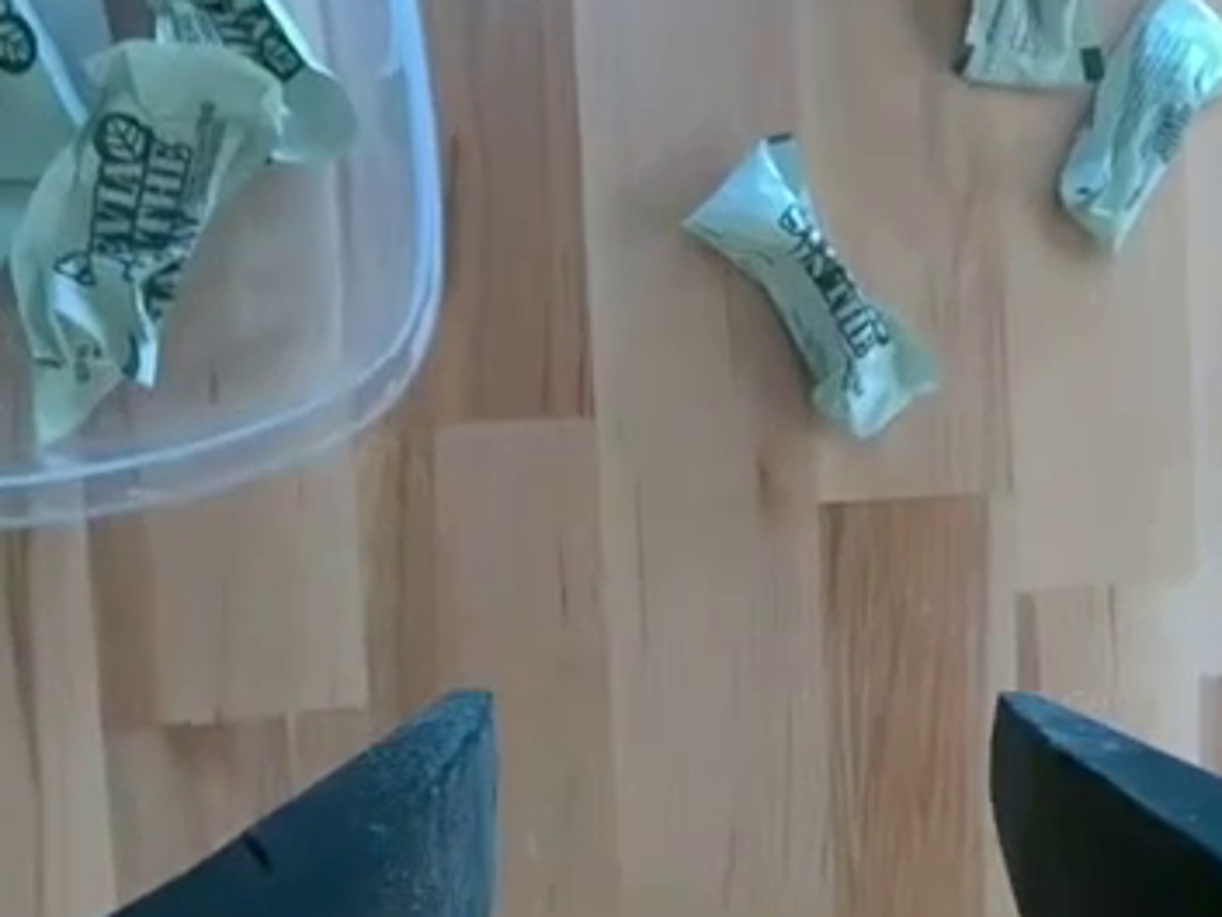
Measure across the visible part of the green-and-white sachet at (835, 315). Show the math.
True size ≈ 5.7 cm
Edges: (732, 174), (905, 409)
Size in the image = √((905 − 732)² + (409 − 174)²) = 292 px
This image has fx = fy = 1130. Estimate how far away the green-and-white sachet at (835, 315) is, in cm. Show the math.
Distance from the camera = focal length × true size / size in the image = 1130 × 5.7 / 292 = 22.1 cm
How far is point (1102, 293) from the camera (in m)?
0.238
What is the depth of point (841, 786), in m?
0.226
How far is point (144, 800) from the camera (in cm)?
19.0
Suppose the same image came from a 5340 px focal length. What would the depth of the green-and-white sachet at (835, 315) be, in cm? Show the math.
Distance from the camera = focal length × true size / size in the image = 5340 × 5.7 / 292 = 104.2 cm
